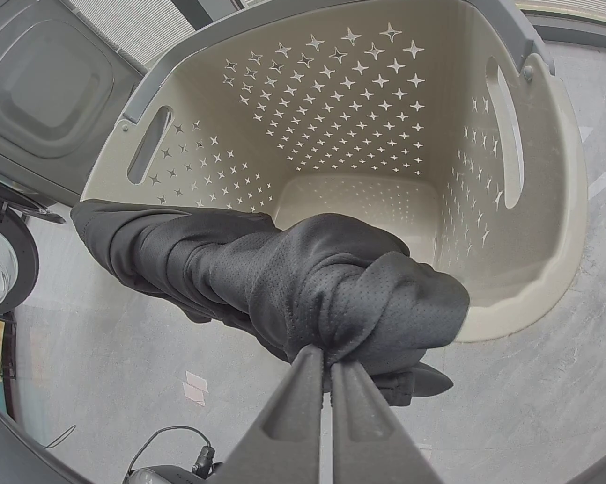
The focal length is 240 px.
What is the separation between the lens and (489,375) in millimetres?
295

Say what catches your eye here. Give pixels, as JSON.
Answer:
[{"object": "dark garment", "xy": [292, 280]}]

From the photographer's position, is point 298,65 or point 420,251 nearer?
point 298,65

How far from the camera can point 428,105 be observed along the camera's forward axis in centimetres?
23.6

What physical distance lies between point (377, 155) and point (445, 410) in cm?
43.8

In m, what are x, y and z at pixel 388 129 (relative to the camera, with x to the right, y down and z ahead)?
(0.120, -0.158, 0.309)

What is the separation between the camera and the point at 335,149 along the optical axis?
1.310 ft

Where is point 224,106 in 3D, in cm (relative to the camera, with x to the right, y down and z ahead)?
(-12.1, -20.1, 32.5)

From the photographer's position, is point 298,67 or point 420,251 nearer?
point 298,67

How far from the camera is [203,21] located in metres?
0.452

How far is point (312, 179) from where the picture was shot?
504mm

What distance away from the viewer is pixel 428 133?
28.1 centimetres

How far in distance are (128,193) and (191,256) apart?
18.7cm

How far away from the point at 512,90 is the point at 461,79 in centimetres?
10.3

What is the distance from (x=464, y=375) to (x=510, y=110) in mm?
383

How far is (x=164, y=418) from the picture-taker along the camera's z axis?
525mm

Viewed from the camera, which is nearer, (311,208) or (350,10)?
(350,10)

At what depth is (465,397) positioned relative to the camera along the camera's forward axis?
0.301 m
